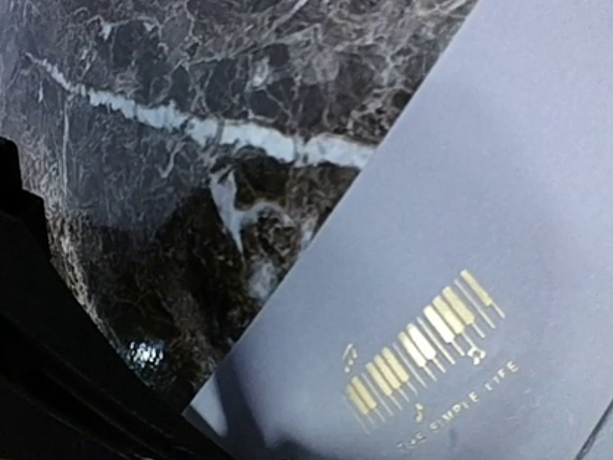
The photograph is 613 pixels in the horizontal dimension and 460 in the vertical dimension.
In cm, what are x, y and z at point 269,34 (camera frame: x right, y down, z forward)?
(-0.8, -4.2, 10.3)

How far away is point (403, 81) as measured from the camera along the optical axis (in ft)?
0.268

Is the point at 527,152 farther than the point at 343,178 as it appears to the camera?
No

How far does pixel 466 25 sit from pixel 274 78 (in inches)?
1.72

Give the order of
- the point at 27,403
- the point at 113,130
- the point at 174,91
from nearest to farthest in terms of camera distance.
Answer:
1. the point at 27,403
2. the point at 174,91
3. the point at 113,130

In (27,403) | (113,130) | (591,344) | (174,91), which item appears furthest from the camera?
(113,130)

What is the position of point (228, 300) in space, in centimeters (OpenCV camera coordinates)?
(-1.7, 1.6, 11.1)

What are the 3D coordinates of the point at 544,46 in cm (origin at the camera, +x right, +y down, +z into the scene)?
(3.5, -2.6, 6.4)

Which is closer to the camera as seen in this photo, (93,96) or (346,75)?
(346,75)

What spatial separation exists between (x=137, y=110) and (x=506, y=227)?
4.45 inches

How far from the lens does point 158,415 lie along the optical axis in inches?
3.50

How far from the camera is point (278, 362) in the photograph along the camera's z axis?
98 millimetres

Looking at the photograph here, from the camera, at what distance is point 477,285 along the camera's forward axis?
70mm

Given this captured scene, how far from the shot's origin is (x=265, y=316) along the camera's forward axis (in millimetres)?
101

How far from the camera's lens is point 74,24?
7.18 inches

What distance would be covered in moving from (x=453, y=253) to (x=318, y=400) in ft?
0.124

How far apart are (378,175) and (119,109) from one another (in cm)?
10.1

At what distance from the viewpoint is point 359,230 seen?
0.283 feet

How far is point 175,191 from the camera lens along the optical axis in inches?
4.95

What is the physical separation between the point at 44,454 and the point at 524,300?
3.23 inches

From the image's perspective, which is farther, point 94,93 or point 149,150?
point 94,93

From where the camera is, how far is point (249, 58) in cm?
10.8
